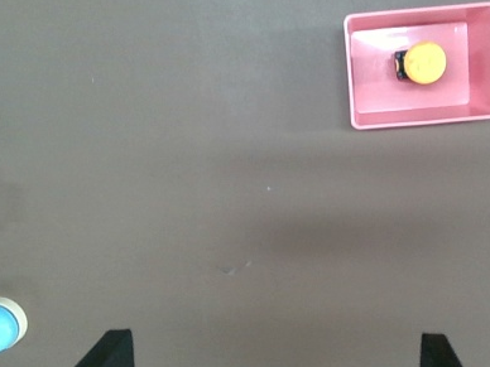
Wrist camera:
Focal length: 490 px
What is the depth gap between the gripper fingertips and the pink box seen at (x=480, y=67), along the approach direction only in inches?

14.2 inches

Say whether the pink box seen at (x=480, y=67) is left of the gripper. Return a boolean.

False

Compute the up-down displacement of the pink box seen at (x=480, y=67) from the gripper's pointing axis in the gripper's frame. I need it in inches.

4.9 inches up

